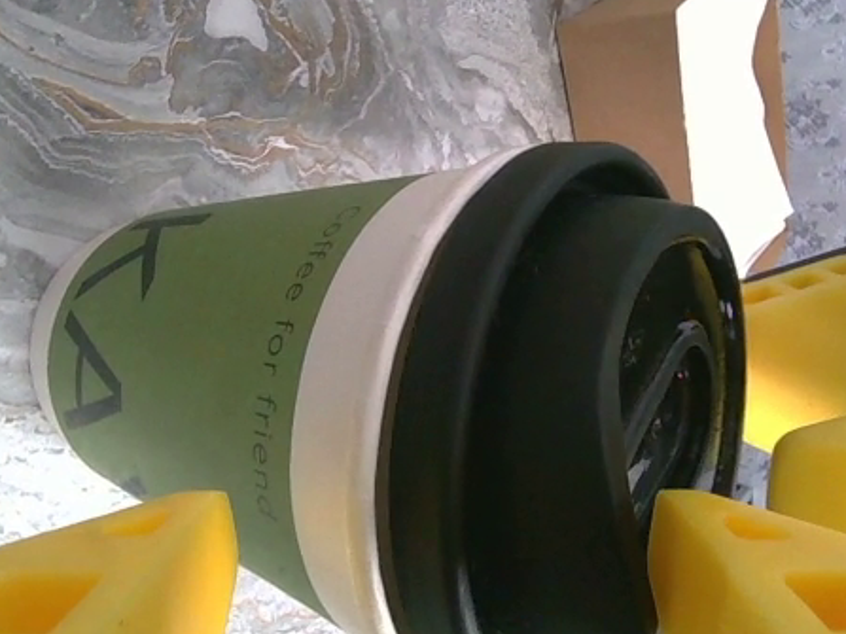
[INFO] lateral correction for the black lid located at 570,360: Right.
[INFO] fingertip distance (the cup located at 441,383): 0.9 in.
